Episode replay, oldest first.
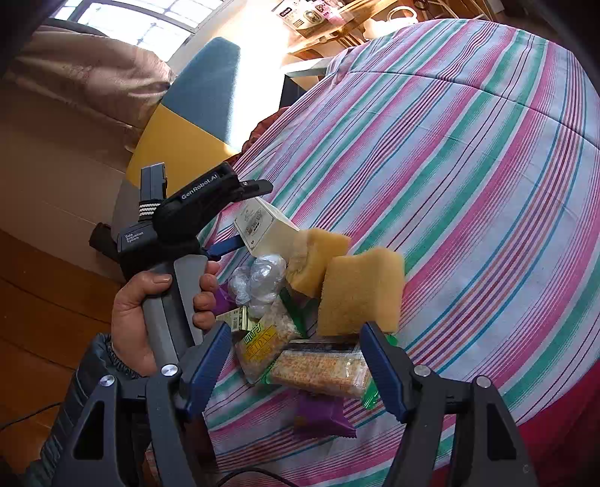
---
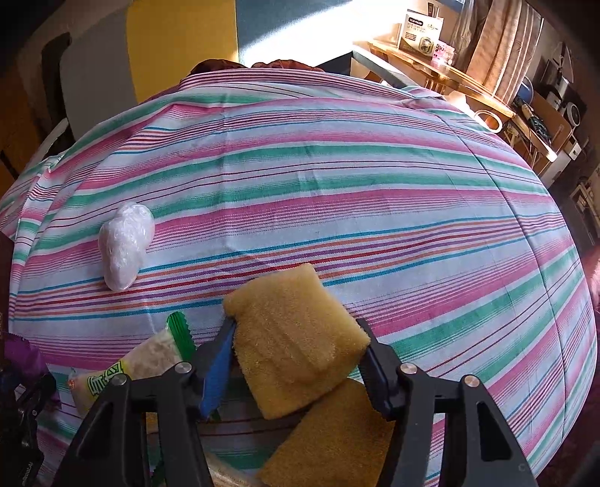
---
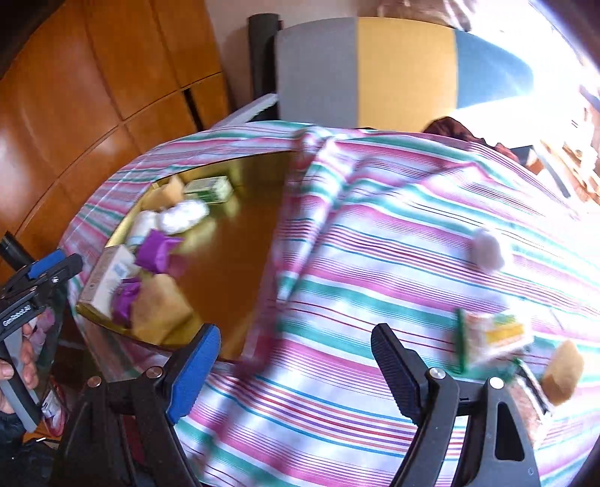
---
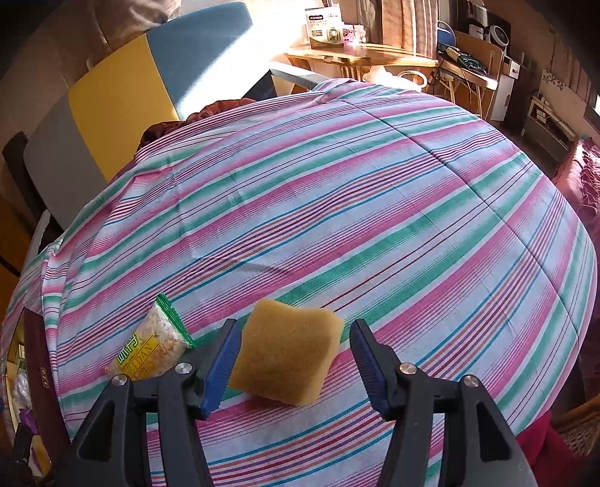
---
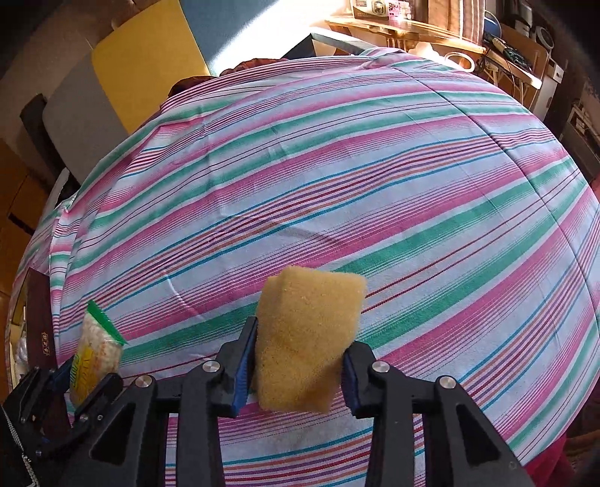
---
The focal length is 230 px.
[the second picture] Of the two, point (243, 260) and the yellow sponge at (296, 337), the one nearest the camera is the yellow sponge at (296, 337).
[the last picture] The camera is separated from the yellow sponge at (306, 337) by 3.6 inches.
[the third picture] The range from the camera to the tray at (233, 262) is 10.3 inches.
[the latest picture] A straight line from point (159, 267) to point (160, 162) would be 6.4 inches long.
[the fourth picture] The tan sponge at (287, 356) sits 4.9 inches from the camera.
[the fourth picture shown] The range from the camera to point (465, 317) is 5.7 inches.
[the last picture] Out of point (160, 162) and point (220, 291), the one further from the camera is point (160, 162).
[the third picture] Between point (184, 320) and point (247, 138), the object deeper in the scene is point (247, 138).
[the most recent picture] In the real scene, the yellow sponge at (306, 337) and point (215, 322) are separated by 3.3 inches, point to point.
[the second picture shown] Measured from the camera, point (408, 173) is 7.5 inches away.
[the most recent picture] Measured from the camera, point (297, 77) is 11.5 inches away.
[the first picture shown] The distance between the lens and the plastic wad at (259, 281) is 9.5 inches.
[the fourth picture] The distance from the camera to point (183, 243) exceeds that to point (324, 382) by 3.5 inches.
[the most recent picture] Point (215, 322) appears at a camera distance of 5.9 inches.
